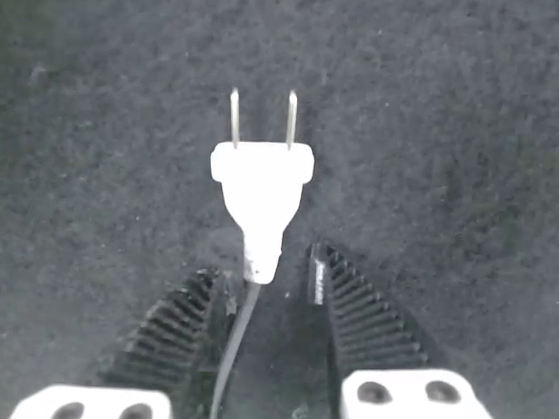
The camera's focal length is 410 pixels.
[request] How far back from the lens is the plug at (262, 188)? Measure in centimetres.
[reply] 10.7 centimetres.
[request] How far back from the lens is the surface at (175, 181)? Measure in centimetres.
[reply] 10.9 centimetres.
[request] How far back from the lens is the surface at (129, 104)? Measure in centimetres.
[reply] 10.2 centimetres.
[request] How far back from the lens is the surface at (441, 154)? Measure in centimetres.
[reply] 11.3 centimetres.
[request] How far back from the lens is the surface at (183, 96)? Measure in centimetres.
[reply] 10.3 centimetres.
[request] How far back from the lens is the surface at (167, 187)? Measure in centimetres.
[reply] 11.0 centimetres.
